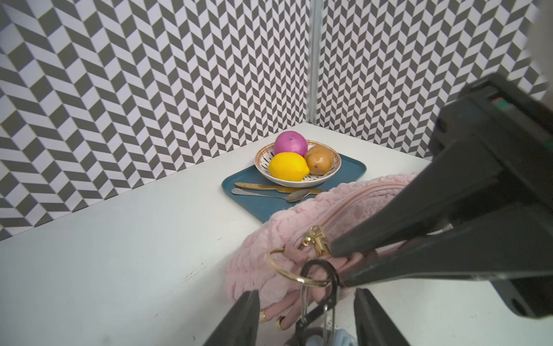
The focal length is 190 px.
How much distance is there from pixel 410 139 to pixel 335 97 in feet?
0.921

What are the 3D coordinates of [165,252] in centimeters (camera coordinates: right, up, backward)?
(-18.7, -9.9, -29.0)

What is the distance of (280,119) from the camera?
680 mm

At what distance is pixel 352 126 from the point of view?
0.697 meters

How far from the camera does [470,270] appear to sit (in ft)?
0.242

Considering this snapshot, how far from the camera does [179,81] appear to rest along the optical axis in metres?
0.424

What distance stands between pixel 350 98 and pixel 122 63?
0.608 m

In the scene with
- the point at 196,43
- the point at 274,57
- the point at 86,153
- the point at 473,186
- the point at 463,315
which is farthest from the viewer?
the point at 274,57

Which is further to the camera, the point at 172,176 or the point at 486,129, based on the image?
the point at 172,176

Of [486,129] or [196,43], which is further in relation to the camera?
[196,43]

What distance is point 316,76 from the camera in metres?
0.712

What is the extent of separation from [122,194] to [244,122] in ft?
1.111

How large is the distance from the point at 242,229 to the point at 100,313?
188mm

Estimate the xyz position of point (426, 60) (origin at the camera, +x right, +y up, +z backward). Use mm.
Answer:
(355, 300, -504)

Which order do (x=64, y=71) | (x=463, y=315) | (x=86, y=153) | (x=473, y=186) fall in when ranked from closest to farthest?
1. (x=473, y=186)
2. (x=463, y=315)
3. (x=64, y=71)
4. (x=86, y=153)

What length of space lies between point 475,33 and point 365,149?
326 mm

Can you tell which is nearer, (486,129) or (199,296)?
(486,129)

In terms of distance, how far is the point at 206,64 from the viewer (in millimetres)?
451

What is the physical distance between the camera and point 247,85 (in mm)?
545

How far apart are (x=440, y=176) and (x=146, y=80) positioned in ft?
1.634

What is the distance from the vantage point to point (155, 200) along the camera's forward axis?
0.381m

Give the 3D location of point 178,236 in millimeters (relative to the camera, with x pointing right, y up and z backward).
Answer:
(-182, -83, -315)

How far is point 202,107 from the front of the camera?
477 millimetres
